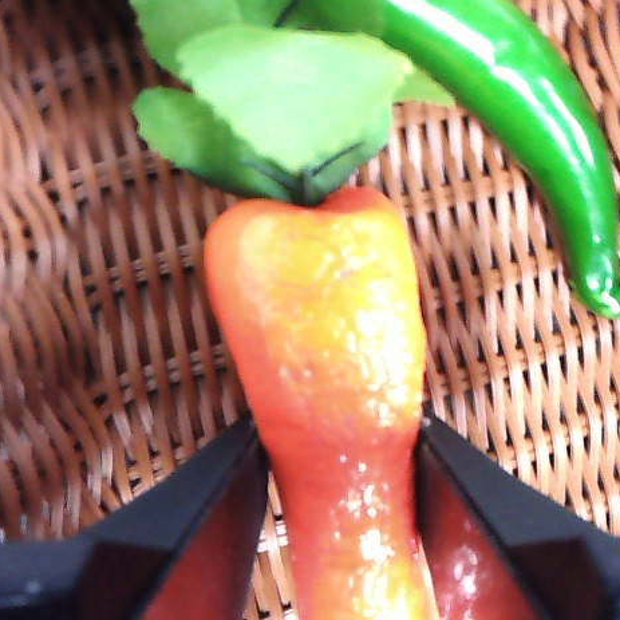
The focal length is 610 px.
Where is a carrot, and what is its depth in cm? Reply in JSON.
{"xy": [315, 378], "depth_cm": 9.8}
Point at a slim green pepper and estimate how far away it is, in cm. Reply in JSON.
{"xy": [505, 98], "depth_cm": 12.8}
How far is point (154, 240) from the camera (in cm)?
13.7
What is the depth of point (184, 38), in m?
0.110
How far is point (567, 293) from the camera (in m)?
0.152
